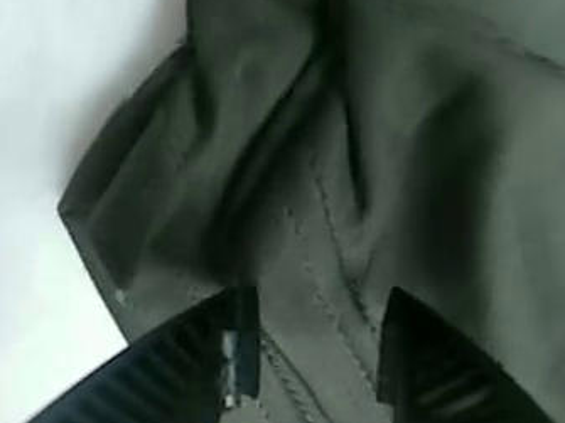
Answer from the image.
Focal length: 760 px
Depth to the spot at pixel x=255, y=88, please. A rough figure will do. Somewhere near 12 centimetres.
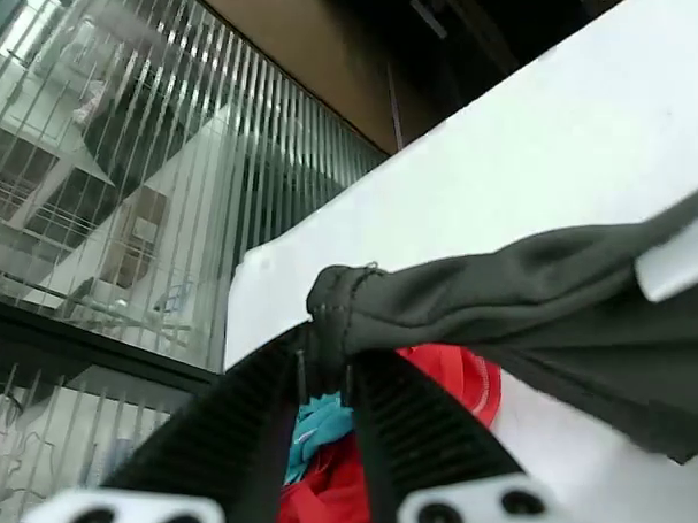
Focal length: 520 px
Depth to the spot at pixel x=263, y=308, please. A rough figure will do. Somewhere near 66 centimetres.
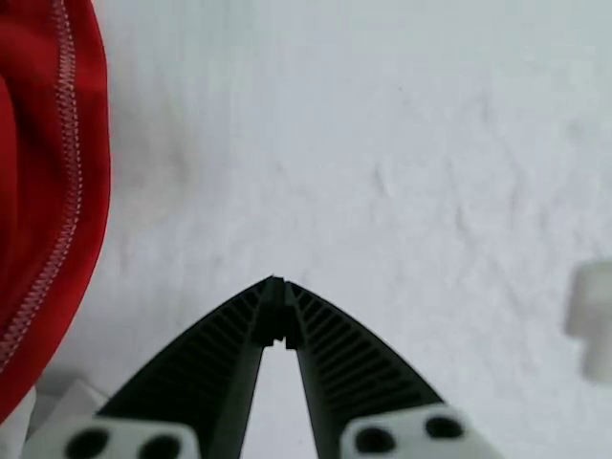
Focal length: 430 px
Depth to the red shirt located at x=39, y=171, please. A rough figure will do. Somewhere near 16 centimetres.
